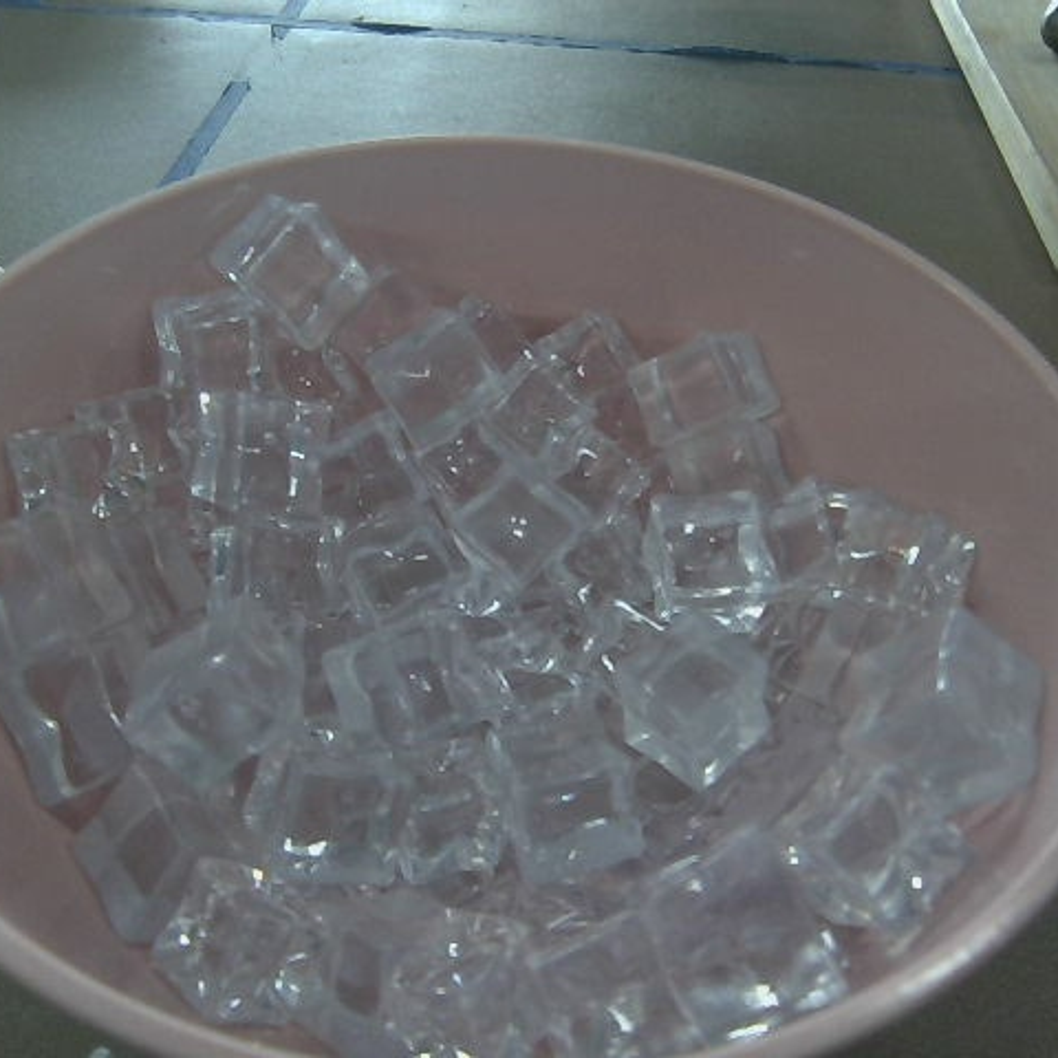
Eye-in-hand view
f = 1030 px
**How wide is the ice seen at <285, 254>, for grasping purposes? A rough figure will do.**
3 centimeters

